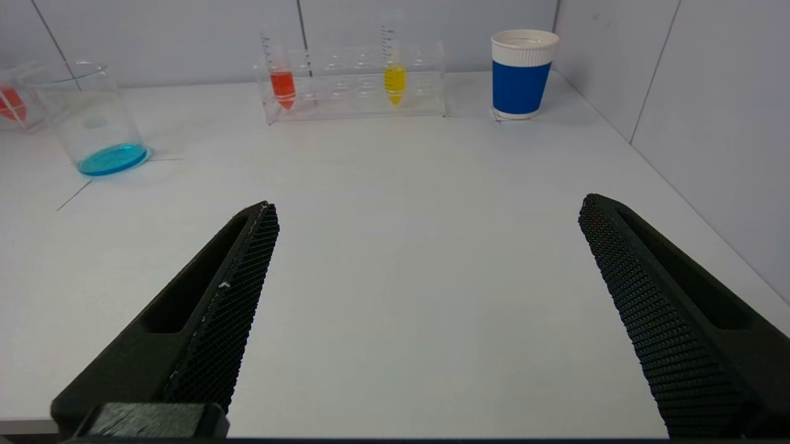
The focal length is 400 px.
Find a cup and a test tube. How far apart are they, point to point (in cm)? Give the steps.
Cup: at (522, 47), depth ≈ 43.9 cm
Test tube: at (399, 88), depth ≈ 50.9 cm
Offset across the image ≈ 13.7 cm
Depth offset = 50.9 - 43.9 = 7.0 cm
Total distance = sqrt(offset across the image^2 + depth offset^2) = sqrt(13.7^2 + 7.0^2) = 15.4 cm
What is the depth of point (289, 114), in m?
0.537
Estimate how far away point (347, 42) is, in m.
0.642
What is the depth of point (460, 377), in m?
0.232
